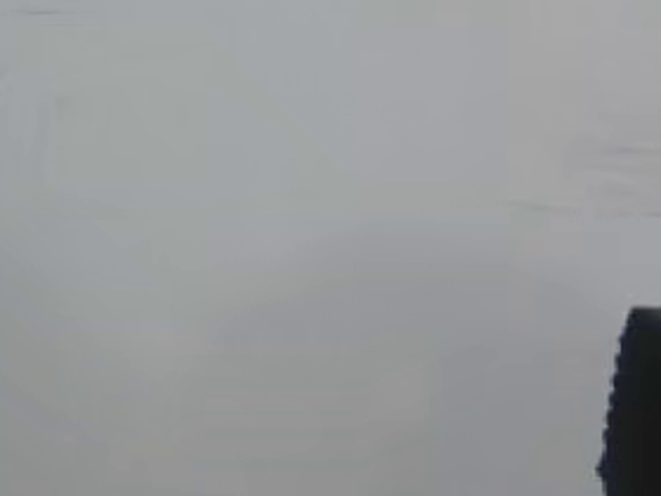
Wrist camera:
How far from the camera would you say point <489, 161> is (centimetres)? A rough figure will do.
About 44 centimetres
distance point <567, 263> and point <291, 478>
Use centimetres. A rough figure will do.
About 12 centimetres
Please tell me the depth of point <86, 213> as seen from the camera. Use centimetres. A rough figure will do.
About 42 centimetres
I want to know how far point <291, 478> is from the camera. Use centimetres. A rough figure will do.
About 38 centimetres
From the camera, how far is point <506, 317> (centimetres)? A rough figure will do.
About 41 centimetres
Kindly provide the distance between point <584, 209> and point <489, 161>. Use centimetres. A rough figure will do.
About 4 centimetres
Camera distance of point <508, 187> (centimetres)? A rough figure will do.
About 44 centimetres
